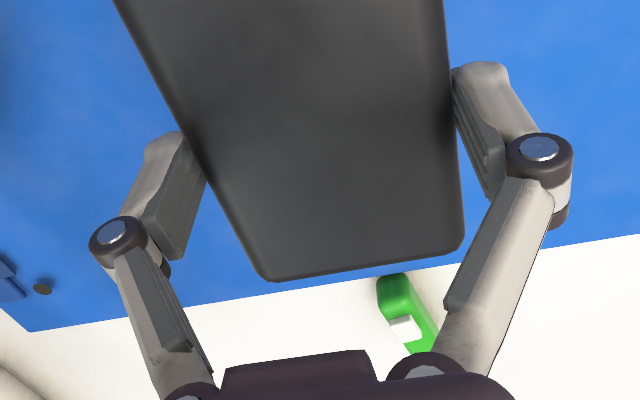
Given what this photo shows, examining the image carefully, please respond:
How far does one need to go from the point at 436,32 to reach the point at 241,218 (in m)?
0.072

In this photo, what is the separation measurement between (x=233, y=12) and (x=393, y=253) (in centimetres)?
8.4

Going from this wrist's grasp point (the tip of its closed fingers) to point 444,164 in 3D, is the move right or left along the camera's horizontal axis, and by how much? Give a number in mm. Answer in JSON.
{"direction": "right", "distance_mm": 33}

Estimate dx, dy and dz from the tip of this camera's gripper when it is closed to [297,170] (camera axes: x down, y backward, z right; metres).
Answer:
(0.008, -0.001, -0.006)

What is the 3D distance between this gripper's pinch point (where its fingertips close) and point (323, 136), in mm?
6

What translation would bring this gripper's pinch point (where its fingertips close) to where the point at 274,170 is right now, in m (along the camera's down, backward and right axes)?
(0.008, -0.001, -0.012)

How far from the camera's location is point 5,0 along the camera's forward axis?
9.53 inches

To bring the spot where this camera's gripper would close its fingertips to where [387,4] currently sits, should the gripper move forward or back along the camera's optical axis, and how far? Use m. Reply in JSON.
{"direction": "back", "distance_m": 0.027}

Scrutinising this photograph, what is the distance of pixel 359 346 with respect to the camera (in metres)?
0.463

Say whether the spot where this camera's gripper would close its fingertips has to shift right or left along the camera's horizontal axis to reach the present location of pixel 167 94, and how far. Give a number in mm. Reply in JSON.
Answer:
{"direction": "left", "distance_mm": 36}

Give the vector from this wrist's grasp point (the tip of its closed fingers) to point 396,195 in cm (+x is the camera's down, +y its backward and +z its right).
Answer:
(1.4, -0.7, 2.1)

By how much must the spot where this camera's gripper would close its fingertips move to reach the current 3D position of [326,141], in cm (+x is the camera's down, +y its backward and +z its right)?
(0.1, 0.5, 0.2)

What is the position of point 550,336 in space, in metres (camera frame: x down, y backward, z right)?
(0.125, -0.450, 0.211)

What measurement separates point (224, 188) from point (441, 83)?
6.3 cm

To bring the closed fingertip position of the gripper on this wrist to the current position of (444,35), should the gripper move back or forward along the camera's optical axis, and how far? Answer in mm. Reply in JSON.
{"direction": "back", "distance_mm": 19}

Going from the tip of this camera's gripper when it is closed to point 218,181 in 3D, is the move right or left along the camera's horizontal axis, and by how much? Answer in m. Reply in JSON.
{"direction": "left", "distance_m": 0.028}

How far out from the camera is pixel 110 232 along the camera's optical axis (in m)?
0.108

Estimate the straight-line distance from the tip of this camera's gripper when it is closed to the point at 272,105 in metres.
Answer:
0.018

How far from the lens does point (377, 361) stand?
0.480m

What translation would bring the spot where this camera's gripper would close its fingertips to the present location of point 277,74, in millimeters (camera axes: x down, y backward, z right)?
(-13, 17, -10)
